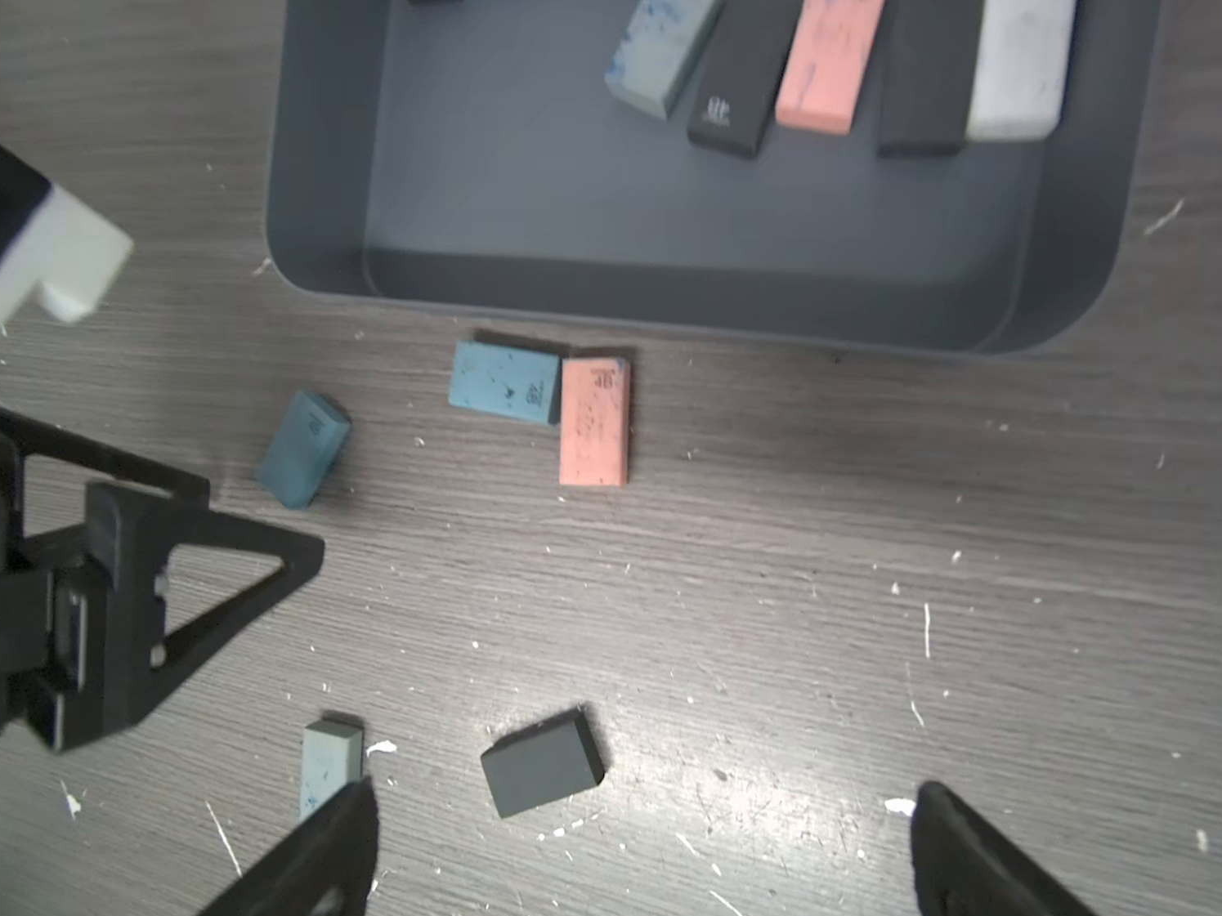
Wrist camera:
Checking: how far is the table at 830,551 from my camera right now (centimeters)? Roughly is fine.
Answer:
Approximately 19 centimeters.
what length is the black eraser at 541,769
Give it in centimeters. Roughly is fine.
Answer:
Approximately 5 centimeters.
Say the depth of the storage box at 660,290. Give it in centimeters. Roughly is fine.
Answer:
Approximately 20 centimeters.
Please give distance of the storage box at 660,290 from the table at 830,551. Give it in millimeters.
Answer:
Approximately 107 millimeters.
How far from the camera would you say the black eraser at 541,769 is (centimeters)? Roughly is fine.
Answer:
Approximately 21 centimeters.
